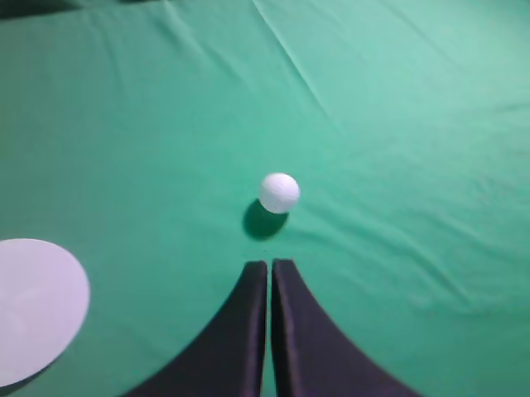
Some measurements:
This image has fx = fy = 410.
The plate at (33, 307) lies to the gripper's left.
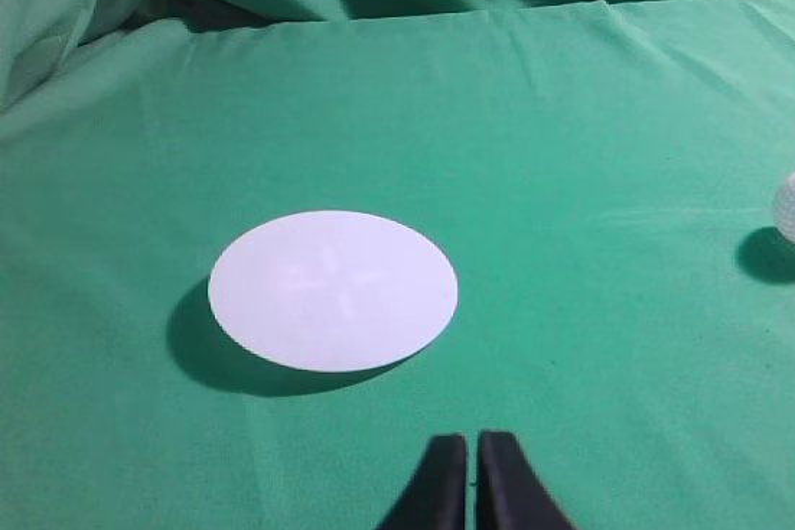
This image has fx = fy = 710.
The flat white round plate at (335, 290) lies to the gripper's left.
